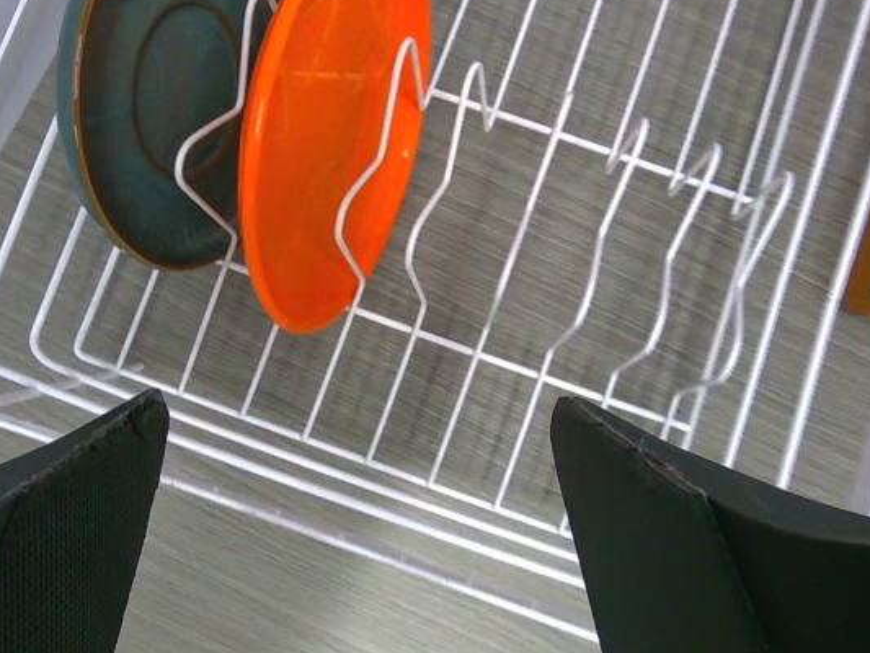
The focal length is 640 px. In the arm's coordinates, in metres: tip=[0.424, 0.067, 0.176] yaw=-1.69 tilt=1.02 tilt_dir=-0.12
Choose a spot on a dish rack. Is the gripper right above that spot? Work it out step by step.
Dish rack: at (384, 435)
Spot straight below the gripper: (365, 416)
Error right in the image ≈ 0.009 m
Error up in the image ≈ -0.009 m
Image right, in the arm's axes = (cos(yaw), sin(yaw)) = (cos(-1.69), sin(-1.69)) = (-0.119, -0.993)
Image up, in the arm's axes = (-sin(yaw), cos(yaw)) = (0.993, -0.119)
Move = error right * image right + error up * image up = 0.009 * (-0.119, -0.993) + (-0.009) * (0.993, -0.119) = (-0.010, -0.008) m
Target = tip + move = (0.424, 0.067) + (-0.010, -0.008) = (0.414, 0.059) m
Distance to move = sqrt((-0.010)^2 + (-0.008)^2) = 0.013 m
Lined up (within 0.02 m)? 0.013 < 0.02, so yes
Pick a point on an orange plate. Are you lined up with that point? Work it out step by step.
Orange plate: at (355, 0)
Spot straight below the gripper: (365, 416)
Error right in the image ≈ -0.004 m
Error up in the image ≈ 0.136 m
Image right, in the arm's axes = (cos(yaw), sin(yaw)) = (cos(-1.69), sin(-1.69)) = (-0.119, -0.993)
Image up, in the arm's axes = (-sin(yaw), cos(yaw)) = (0.993, -0.119)
Move = error right * image right + error up * image up = -0.004 * (-0.119, -0.993) + 0.136 * (0.993, -0.119) = (0.136, -0.012) m
Target = tip + move = (0.424, 0.067) + (0.136, -0.012) = (0.560, 0.055) m
Distance to move = sqrt(0.136^2 + (-0.012)^2) = 0.137 m
Lined up (within 0.02 m)? 0.137 >= 0.02, so no
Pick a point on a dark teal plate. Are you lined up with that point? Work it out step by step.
Dark teal plate: at (155, 10)
Spot straight below the gripper: (365, 416)
Error right in the image ≈ -0.072 m
Error up in the image ≈ 0.135 m
Image right, in the arm's axes = (cos(yaw), sin(yaw)) = (cos(-1.69), sin(-1.69)) = (-0.119, -0.993)
Image up, in the arm's axes = (-sin(yaw), cos(yaw)) = (0.993, -0.119)
Move = error right * image right + error up * image up = -0.072 * (-0.119, -0.993) + 0.135 * (0.993, -0.119) = (0.143, 0.055) m
Target = tip + move = (0.424, 0.067) + (0.143, 0.055) = (0.567, 0.122) m
Distance to move = sqrt(0.143^2 + 0.055^2) = 0.153 m
Lined up (within 0.02 m)? 0.153 >= 0.02, so no
